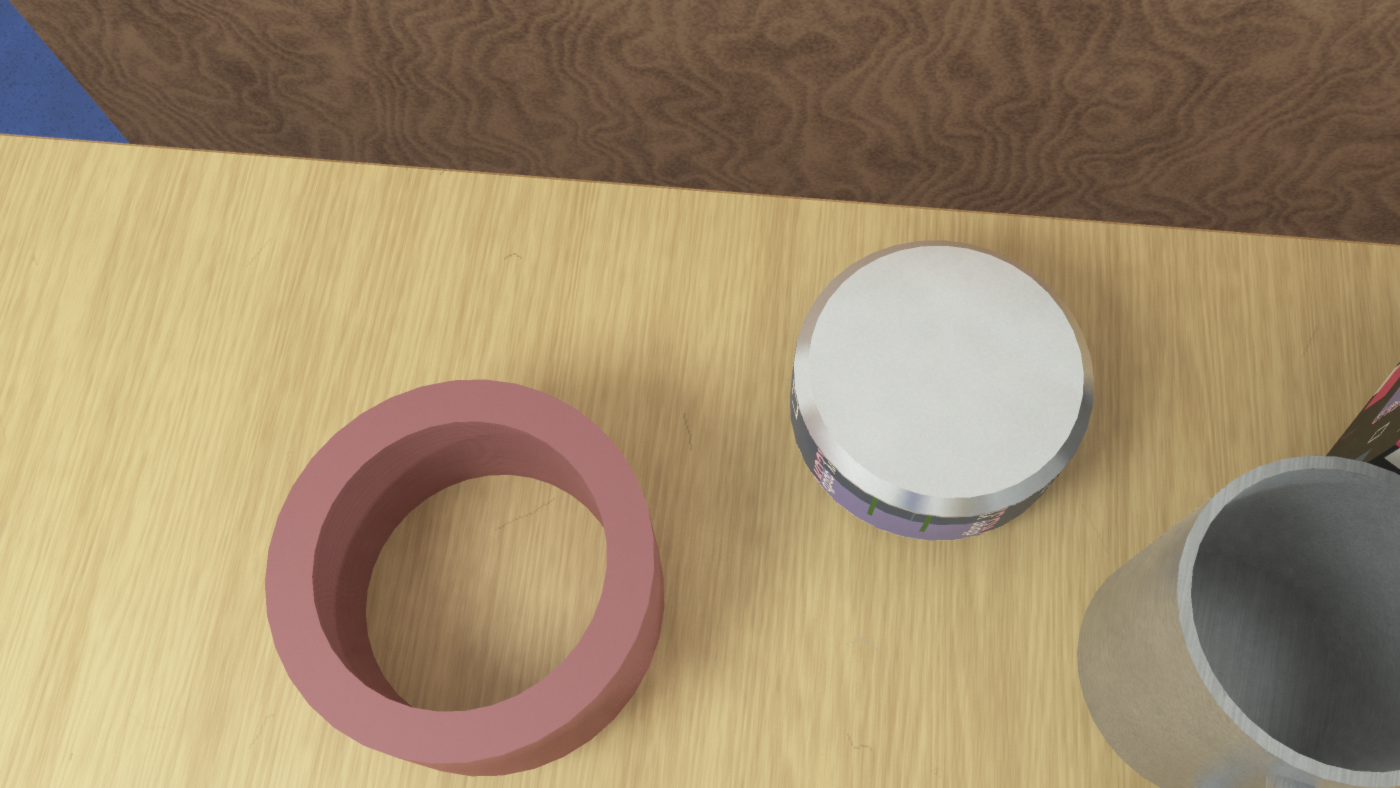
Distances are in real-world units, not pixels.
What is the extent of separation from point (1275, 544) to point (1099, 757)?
0.248ft

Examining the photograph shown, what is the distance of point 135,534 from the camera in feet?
1.194

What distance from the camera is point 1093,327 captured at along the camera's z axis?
38.0 cm

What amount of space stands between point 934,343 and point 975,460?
3.6 cm

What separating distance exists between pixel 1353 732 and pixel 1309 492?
7.1 cm

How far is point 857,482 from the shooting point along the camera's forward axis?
0.331m

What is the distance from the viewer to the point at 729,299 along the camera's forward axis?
0.387 meters

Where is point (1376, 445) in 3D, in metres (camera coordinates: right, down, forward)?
(0.174, 0.013, 0.308)

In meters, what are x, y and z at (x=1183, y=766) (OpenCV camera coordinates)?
(0.120, 0.093, 0.299)

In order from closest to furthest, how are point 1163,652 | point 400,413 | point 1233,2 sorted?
1. point 1163,652
2. point 400,413
3. point 1233,2

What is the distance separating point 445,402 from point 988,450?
0.149 meters

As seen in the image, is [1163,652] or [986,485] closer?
[1163,652]

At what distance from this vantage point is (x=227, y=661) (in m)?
0.349

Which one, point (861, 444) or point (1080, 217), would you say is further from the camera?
point (1080, 217)

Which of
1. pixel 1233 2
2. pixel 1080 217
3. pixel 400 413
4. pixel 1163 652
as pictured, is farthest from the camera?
pixel 1080 217

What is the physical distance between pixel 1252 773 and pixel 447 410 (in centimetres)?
21.6

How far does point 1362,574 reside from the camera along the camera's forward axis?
30.9 centimetres

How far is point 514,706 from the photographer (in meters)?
0.295

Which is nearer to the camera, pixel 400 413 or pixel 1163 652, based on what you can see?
pixel 1163 652

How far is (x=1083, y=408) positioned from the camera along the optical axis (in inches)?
13.16

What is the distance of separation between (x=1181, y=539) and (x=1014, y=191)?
1.692 ft

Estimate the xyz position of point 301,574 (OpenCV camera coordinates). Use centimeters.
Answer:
(-10.2, 4.6, 30.9)

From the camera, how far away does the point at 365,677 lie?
315 millimetres
